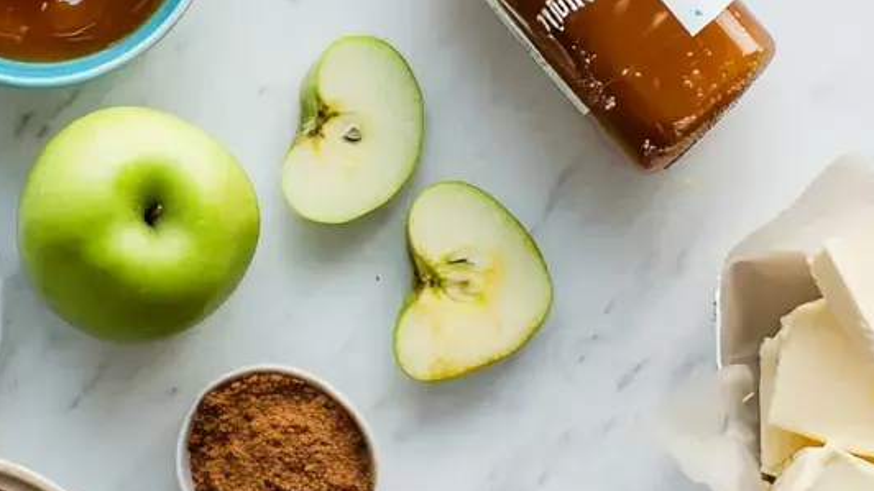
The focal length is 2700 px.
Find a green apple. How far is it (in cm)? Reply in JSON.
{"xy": [137, 224], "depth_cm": 79.7}
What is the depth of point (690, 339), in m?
0.850
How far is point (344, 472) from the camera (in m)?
0.819
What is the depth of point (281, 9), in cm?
84.9
